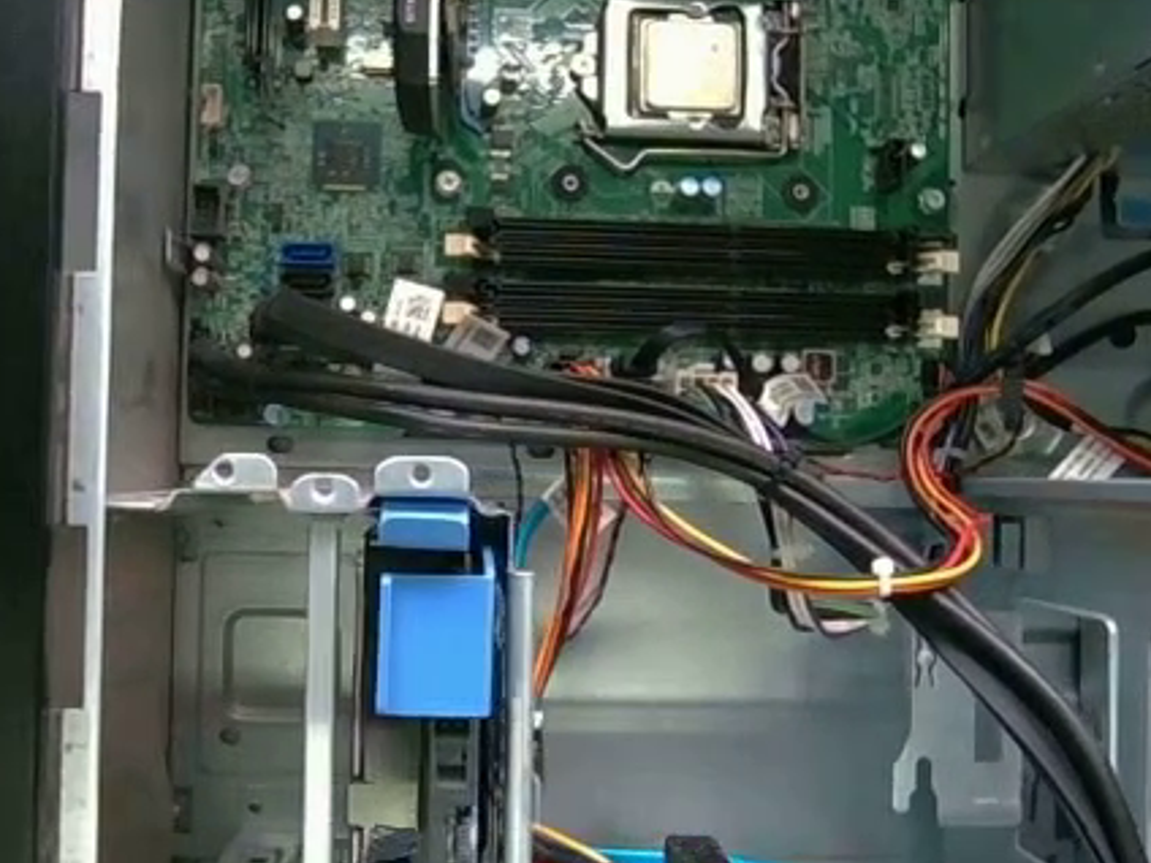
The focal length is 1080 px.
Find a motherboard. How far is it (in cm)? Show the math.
Location: (571, 69)
Edges: (194, 98), (951, 112)
Size in the image = √((951 - 194)² + (112 - 98)²) = 757 px
Physical size ≈ 24.6 cm
Distance = focal length × physical size / size in the image = 1080 × 24.6 / 757 = 35.1 cm
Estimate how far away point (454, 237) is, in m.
0.325
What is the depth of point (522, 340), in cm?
33.2
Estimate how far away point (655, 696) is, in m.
0.357
